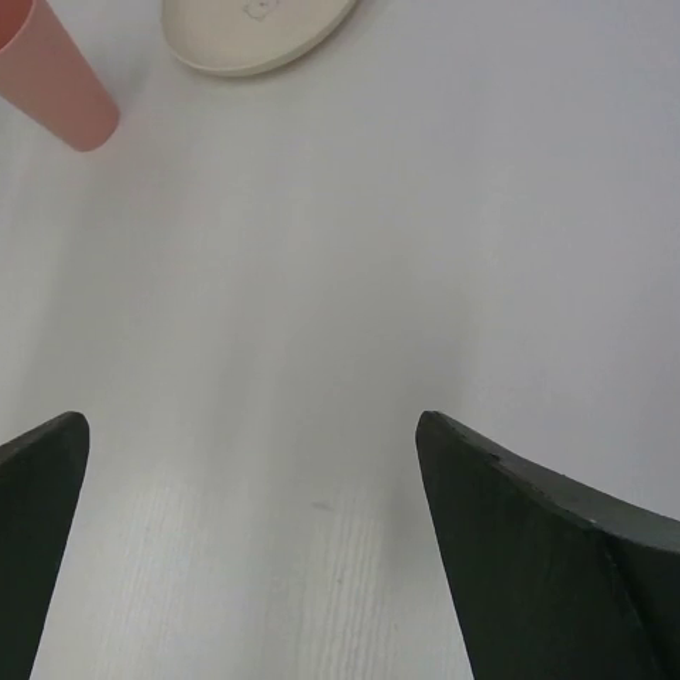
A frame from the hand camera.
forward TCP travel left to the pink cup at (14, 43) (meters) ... 0.351
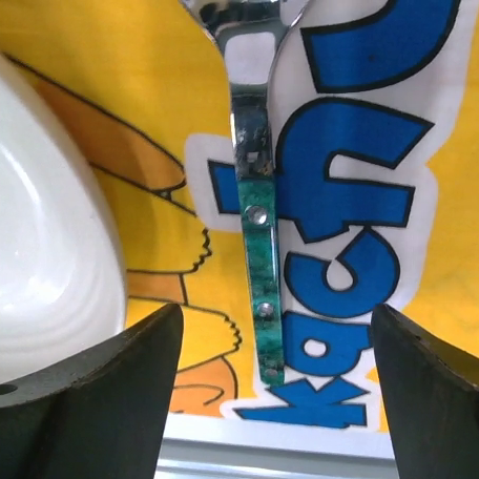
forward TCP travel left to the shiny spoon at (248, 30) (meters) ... 0.033
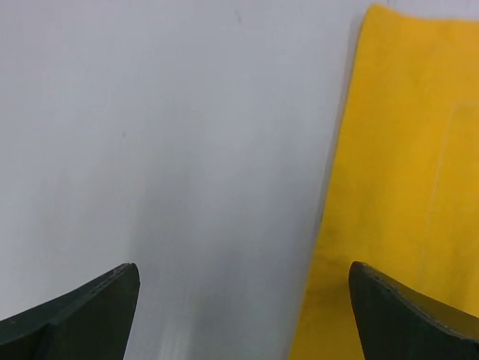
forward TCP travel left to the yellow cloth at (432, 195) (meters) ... 0.032
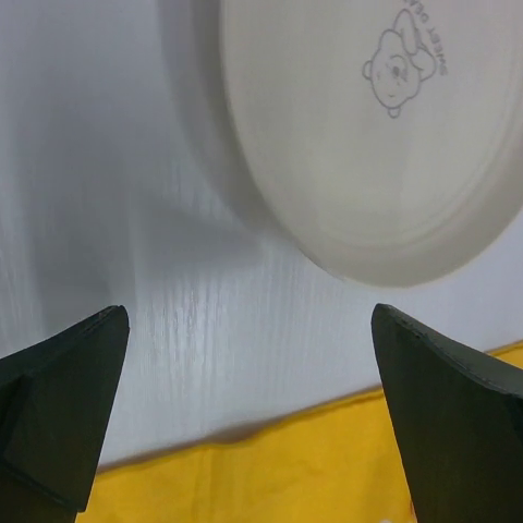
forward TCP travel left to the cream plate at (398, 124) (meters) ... 0.088
